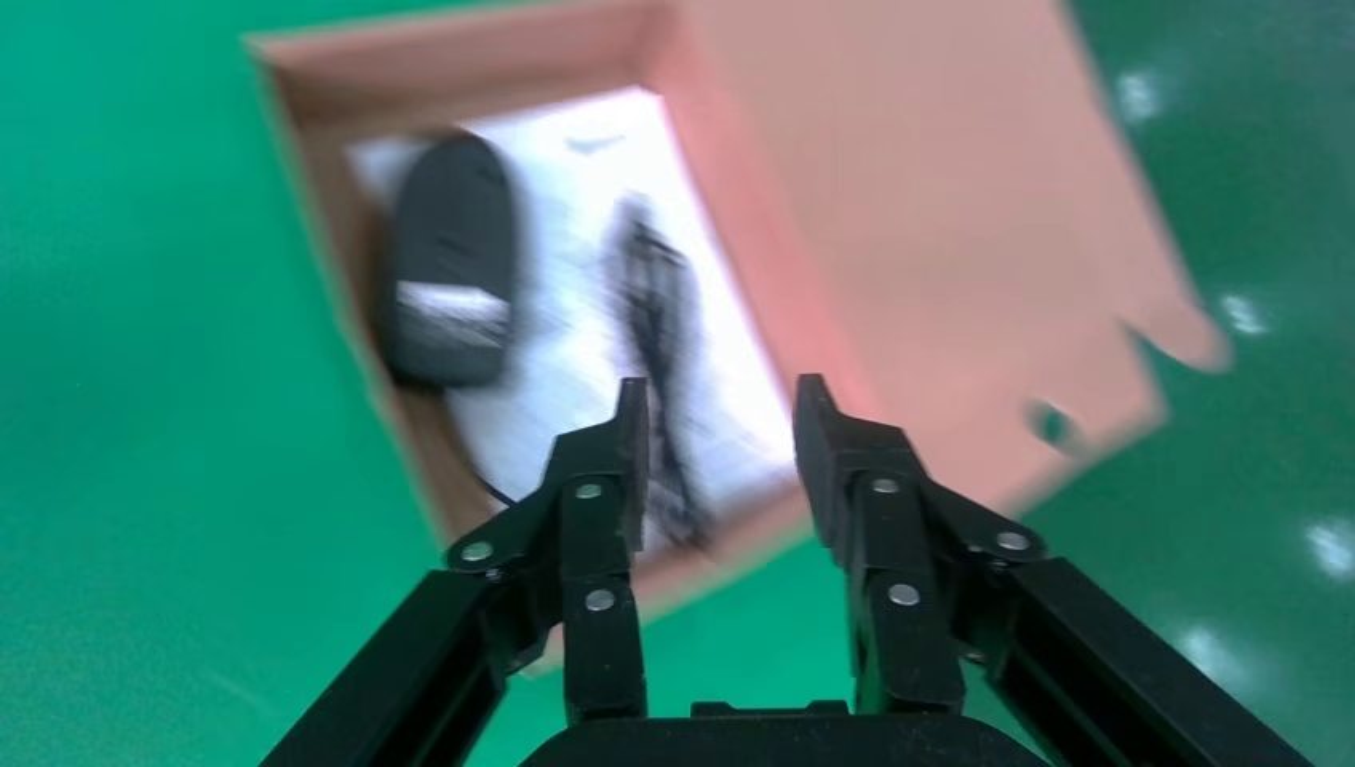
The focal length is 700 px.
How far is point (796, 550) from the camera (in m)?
0.351
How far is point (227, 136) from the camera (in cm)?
29.4
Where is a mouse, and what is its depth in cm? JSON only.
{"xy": [451, 264], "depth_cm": 28.4}
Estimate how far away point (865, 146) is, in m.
0.333
